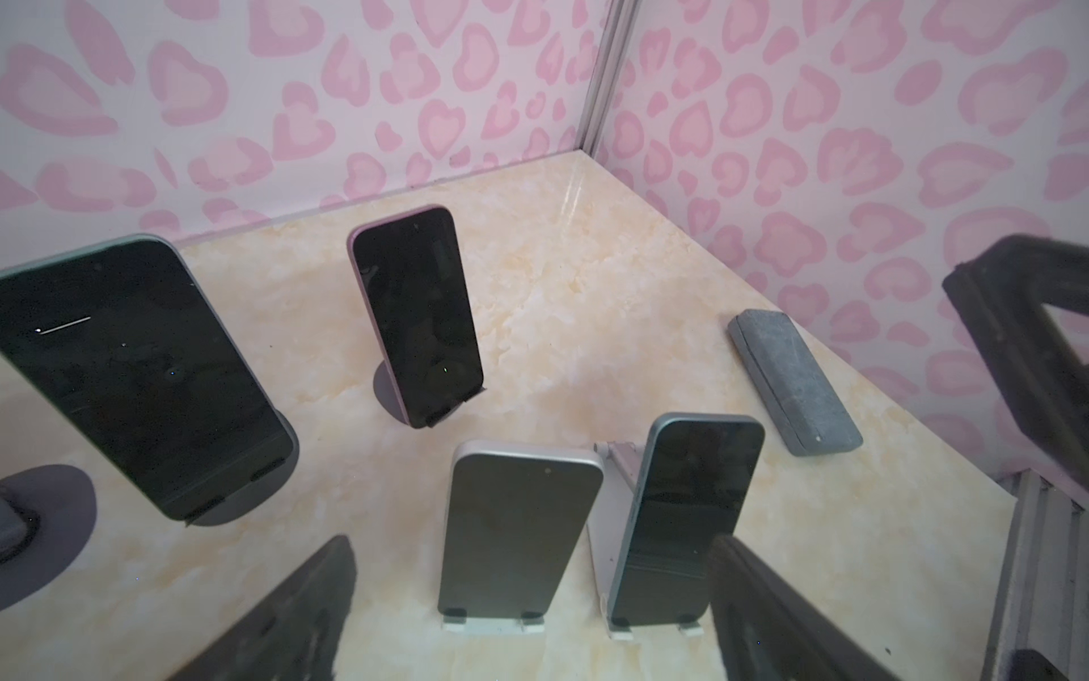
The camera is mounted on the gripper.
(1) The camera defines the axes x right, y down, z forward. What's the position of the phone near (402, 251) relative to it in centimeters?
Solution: (-8.0, -5.2, 24.1)
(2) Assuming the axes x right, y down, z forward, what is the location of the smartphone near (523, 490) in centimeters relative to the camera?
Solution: (-0.3, 6.6, 18.0)
